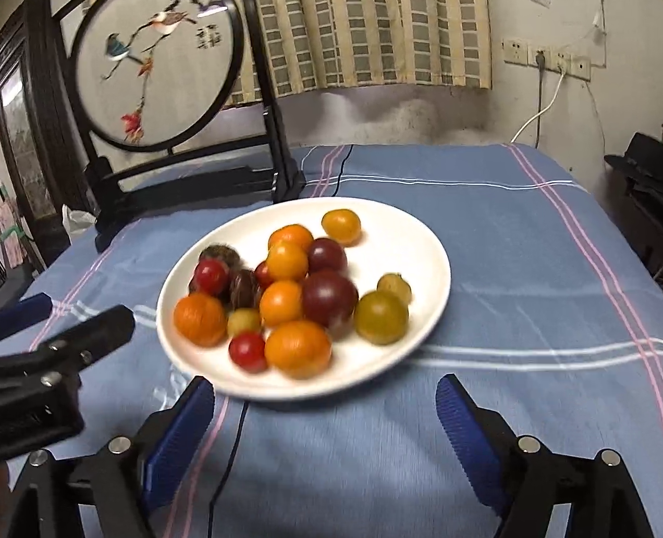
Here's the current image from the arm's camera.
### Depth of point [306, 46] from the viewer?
About 31.7 in.

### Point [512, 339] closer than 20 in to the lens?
Yes.

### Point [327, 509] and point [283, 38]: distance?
About 40.4 in.

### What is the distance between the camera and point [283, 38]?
About 29.7 in.

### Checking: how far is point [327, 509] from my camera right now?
About 5.6 in.

